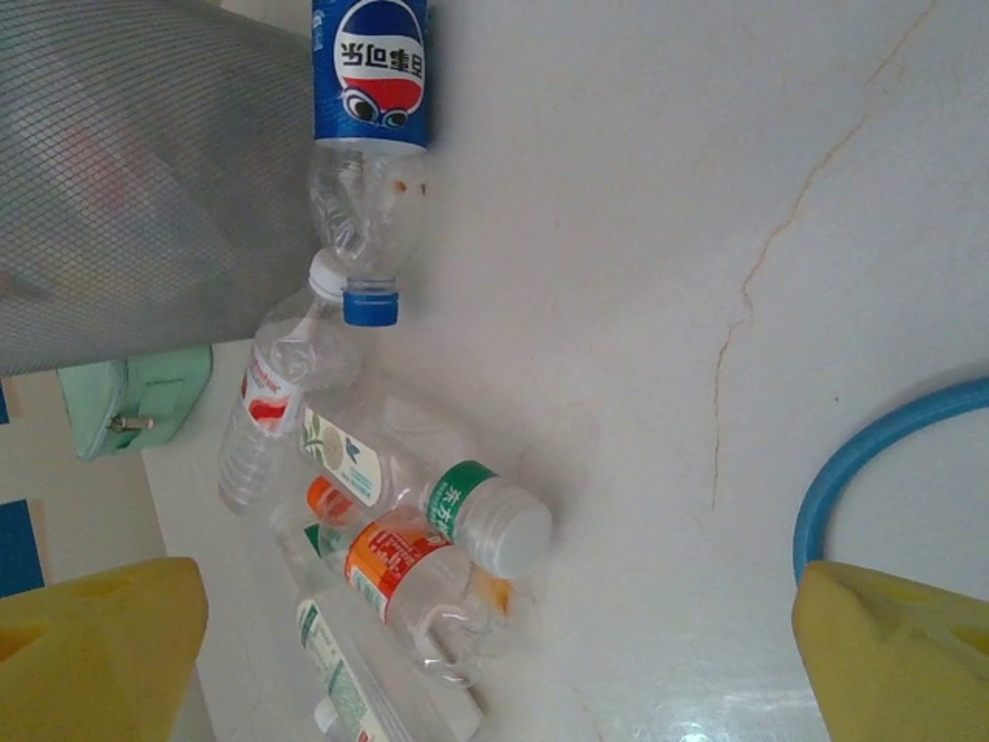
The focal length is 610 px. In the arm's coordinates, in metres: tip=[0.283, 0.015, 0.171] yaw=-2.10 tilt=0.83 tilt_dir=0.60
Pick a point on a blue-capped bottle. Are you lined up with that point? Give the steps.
Blue-capped bottle: pixel (368, 42)
Where the gripper would land if lowered vertically: (825, 421)
Gap right in the image ≈ -0.194 m
Gap up in the image ≈ 0.158 m
Image right, in the arm's axes = (cos(yaw), sin(yaw)) = (cos(-2.10), sin(-2.10)) = (-0.505, -0.863)
Image up, in the arm's axes = (-sin(yaw), cos(yaw)) = (0.863, -0.505)
Move = gap right · image right + gap up · image up = -0.194 · (-0.505, -0.863) + 0.158 · (0.863, -0.505) = (0.234, 0.088) m
Target = tip + move = (0.283, 0.015) + (0.234, 0.088) = (0.517, 0.103) m
Length of the move = √(0.234² + 0.088²) = 0.250 m
Lined up (within 0.02 m)? 0.250 ≥ 0.02, so no
